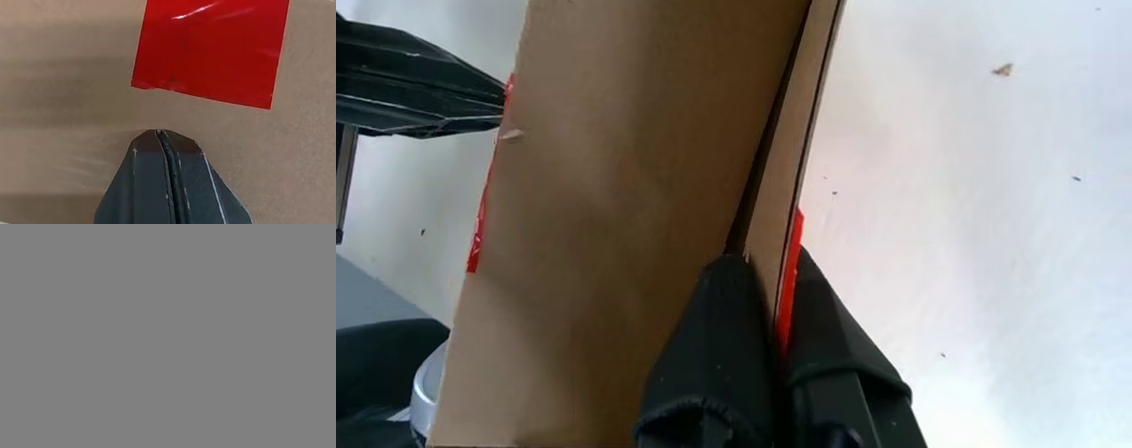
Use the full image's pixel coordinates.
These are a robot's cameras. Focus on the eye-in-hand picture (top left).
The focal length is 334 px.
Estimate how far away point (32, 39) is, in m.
0.102
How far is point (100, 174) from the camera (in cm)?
9.9
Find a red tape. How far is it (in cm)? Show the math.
Position in the image: (210, 49)
Endpoints: (142, 26), (280, 50)
Apparent size = sqrt((280 - 142)^2 + (50 - 26)^2) = 140 px
Actual size ≈ 4.2 cm
Depth = focal length * actual size / apparent size = 334 * 4.2 / 140 = 10.0 cm
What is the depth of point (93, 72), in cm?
10.1
